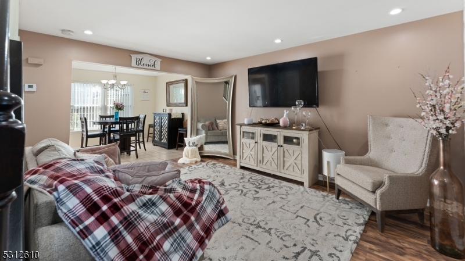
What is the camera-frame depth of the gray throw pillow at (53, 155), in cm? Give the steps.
Edges: (36, 164), (70, 156)
True size across the line of sight: about 26.9 cm
Size in pixels = sqrt((70 - 36)^2 + (164 - 156)^2) = 35 px
Focal length: about 220 px
Distance from the camera = focal length * true size / size in pixels = 220 * 26.9 / 35 = 169.1 cm
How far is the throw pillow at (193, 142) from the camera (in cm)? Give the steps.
Edges: (184, 141), (200, 141)
True size across the line of sight: about 37.5 cm
Size in pixels = 200 - 184 = 16 px
Distance from the camera = focal length * true size / size in pixels = 220 * 37.5 / 16 = 515.6 cm
